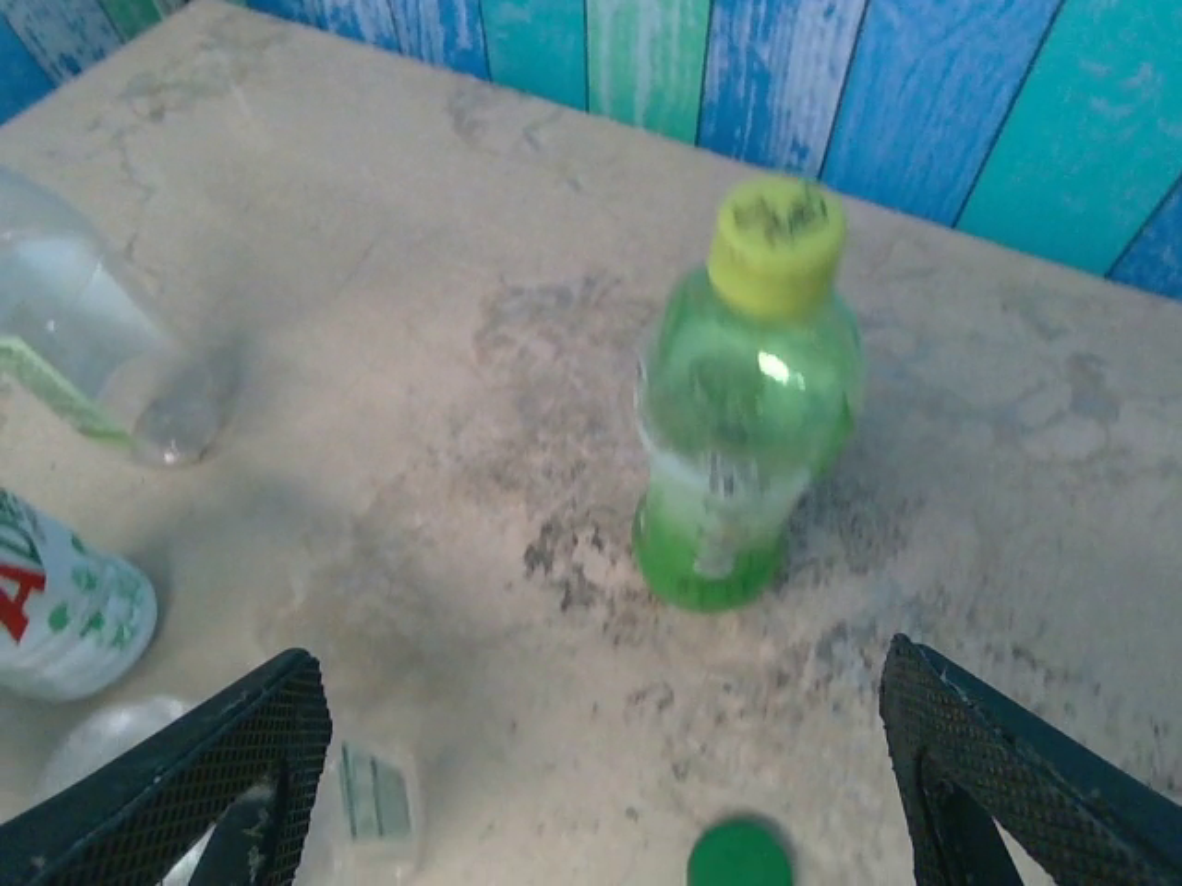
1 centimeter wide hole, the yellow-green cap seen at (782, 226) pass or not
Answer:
No
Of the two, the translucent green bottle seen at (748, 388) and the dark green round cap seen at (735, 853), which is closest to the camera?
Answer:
The translucent green bottle
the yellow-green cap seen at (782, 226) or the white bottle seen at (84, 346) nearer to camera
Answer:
The yellow-green cap
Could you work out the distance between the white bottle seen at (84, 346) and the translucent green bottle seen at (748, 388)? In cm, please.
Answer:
~29.8 centimeters
